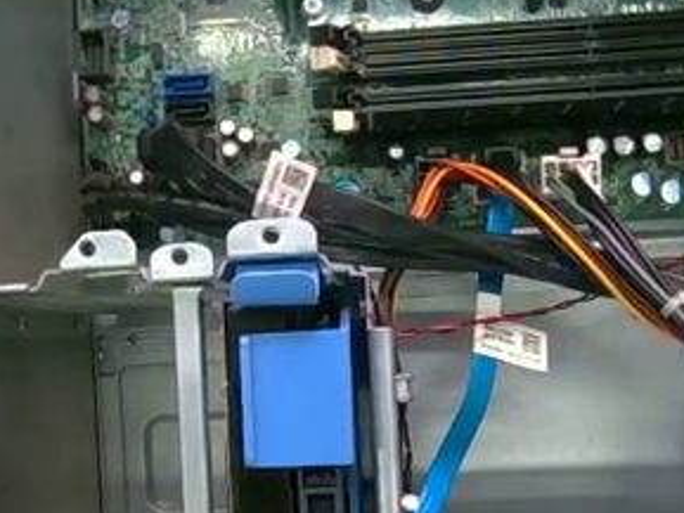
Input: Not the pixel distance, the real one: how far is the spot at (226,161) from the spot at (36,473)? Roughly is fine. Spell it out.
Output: one hundred twenty-four millimetres
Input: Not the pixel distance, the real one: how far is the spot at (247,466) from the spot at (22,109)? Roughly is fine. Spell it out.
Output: one hundred thirty-six millimetres
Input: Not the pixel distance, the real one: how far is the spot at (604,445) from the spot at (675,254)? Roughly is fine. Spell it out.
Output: seventy-two millimetres
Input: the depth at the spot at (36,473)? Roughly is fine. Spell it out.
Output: two hundred fifty-nine millimetres
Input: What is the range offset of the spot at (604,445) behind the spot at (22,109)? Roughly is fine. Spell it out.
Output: seventy-three millimetres
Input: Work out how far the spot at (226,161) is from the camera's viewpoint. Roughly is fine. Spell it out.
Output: three hundred twenty-five millimetres
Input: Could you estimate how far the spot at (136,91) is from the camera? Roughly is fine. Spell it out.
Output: three hundred thirty-three millimetres
